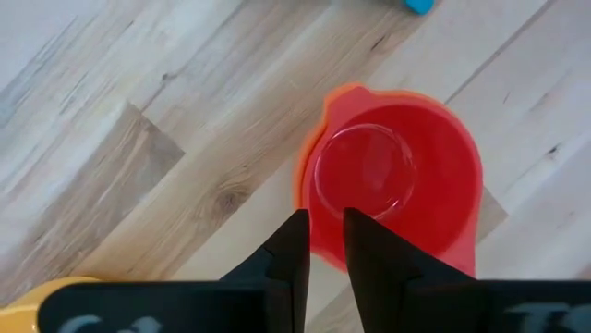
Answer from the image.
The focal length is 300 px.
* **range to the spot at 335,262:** 12.8 centimetres.
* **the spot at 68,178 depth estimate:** 16.4 centimetres.
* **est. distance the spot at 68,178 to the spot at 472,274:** 21.3 centimetres.
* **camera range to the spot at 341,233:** 15.5 centimetres.
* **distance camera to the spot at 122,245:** 17.3 centimetres.
